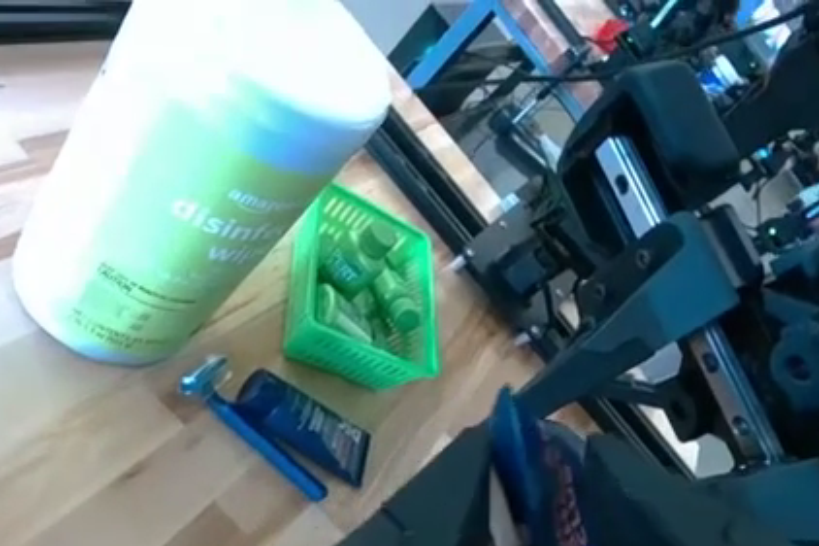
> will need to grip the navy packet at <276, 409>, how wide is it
Roughly 36 millimetres.
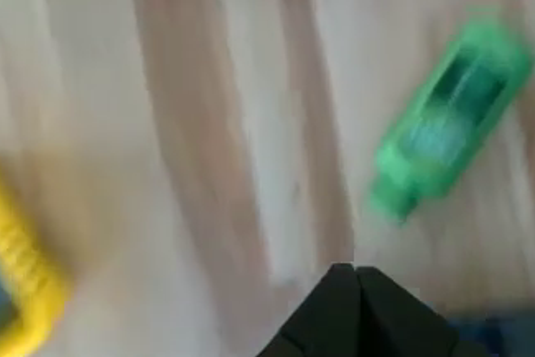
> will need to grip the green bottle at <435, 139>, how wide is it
Roughly 38 millimetres.
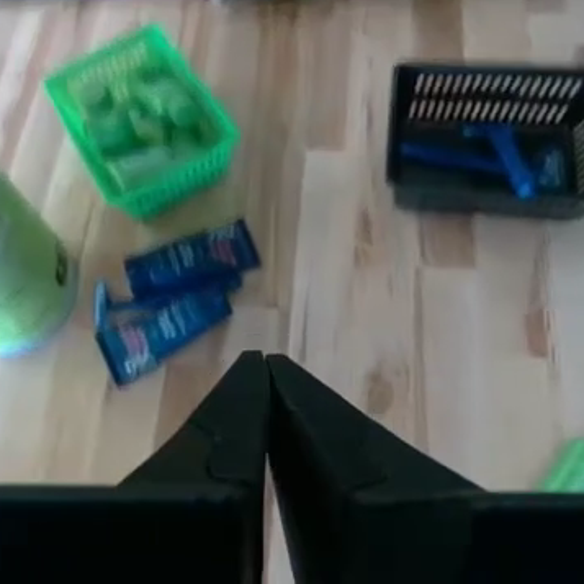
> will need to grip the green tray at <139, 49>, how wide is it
Roughly 113 millimetres.
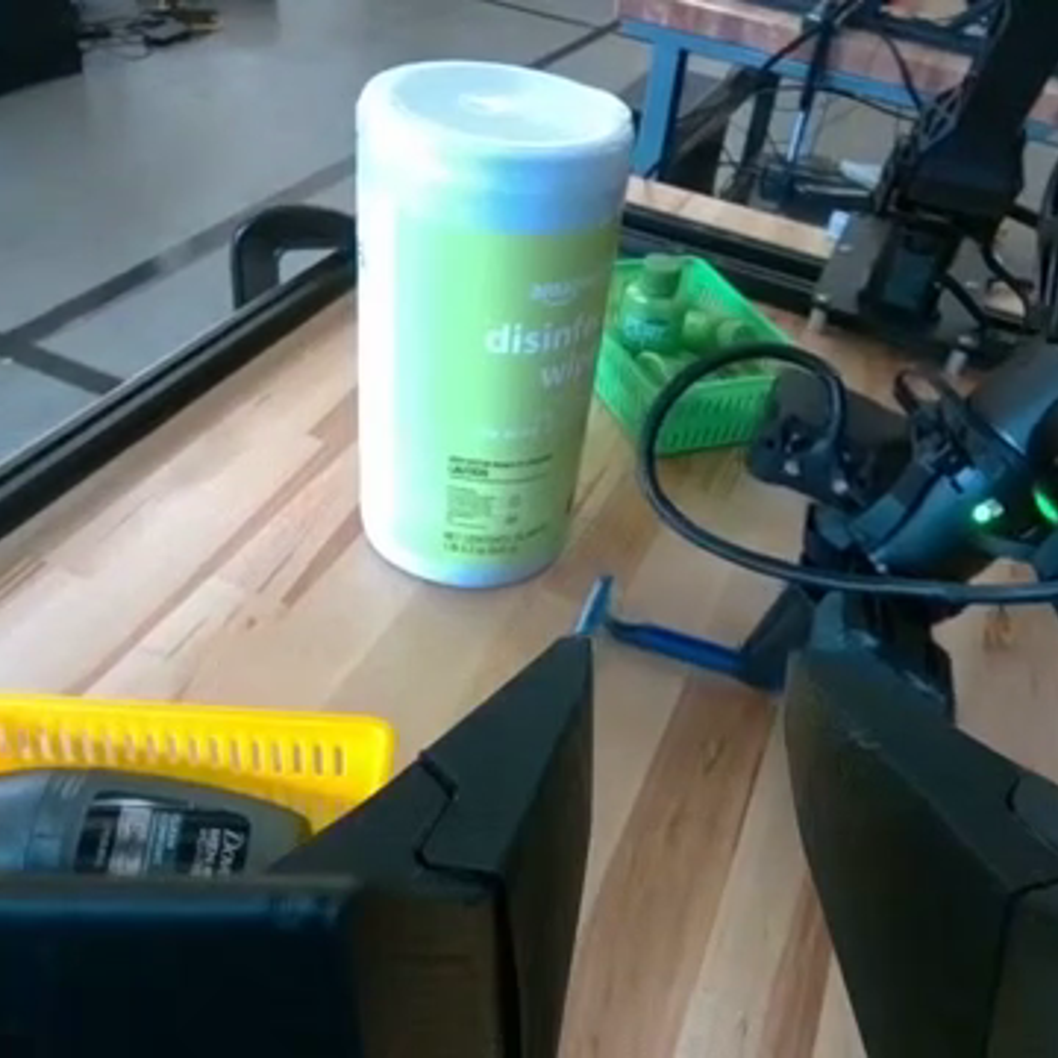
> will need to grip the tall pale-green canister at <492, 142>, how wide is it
Roughly 101 millimetres.
